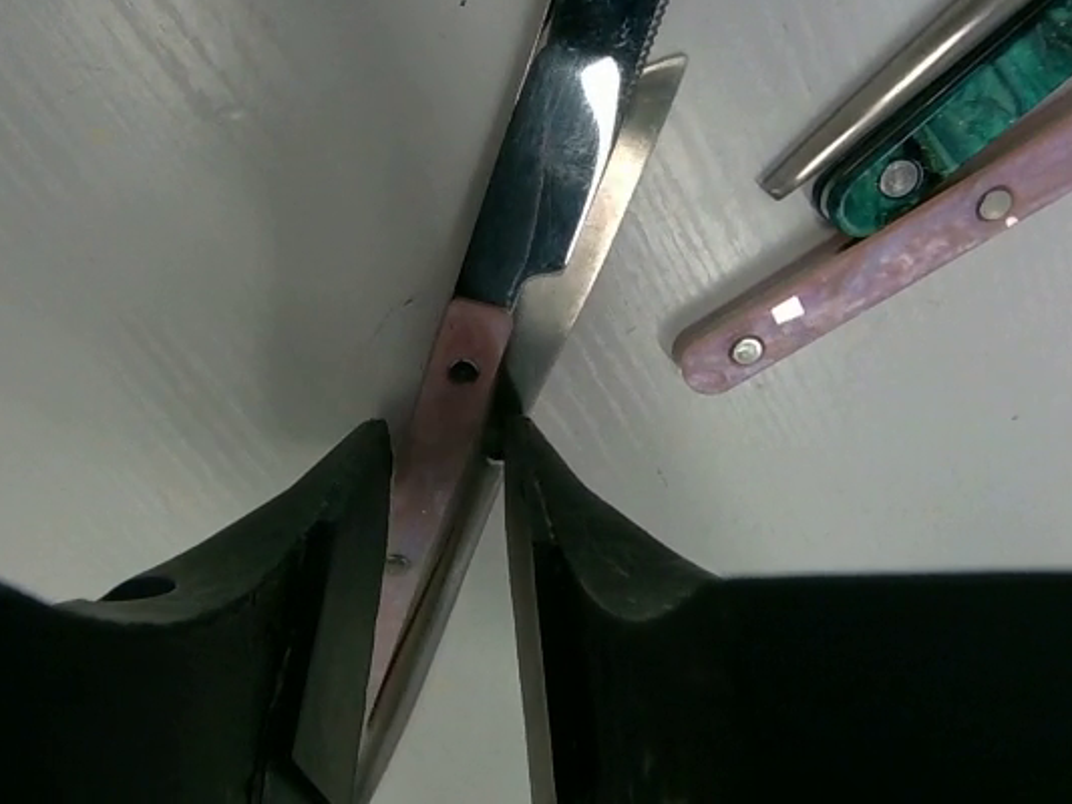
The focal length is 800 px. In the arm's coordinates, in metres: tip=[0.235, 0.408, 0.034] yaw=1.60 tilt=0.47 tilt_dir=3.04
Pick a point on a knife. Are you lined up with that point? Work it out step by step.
Knife: pixel (576, 141)
Going straight down, the gripper lands at: (446, 429)
Gap right in the picture ≈ 0.023 m
Gap up in the picture ≈ 0.052 m
Picture right, in the arm's axes = (cos(yaw), sin(yaw)) = (cos(1.60), sin(1.60)) = (-0.029, 1.000)
Picture up, in the arm's axes = (-sin(yaw), cos(yaw)) = (-1.000, -0.029)
Move = gap right × picture right + gap up × picture up = 0.023 × (-0.029, 1.000) + 0.052 × (-1.000, -0.029) = (-0.053, 0.021) m
Target = tip + move = (0.235, 0.408) + (-0.053, 0.021) = (0.182, 0.429) m
Distance to move = √((-0.053)² + 0.021²) = 0.057 m
Lined up (within 0.02 m)? 0.057 ≥ 0.02, so no
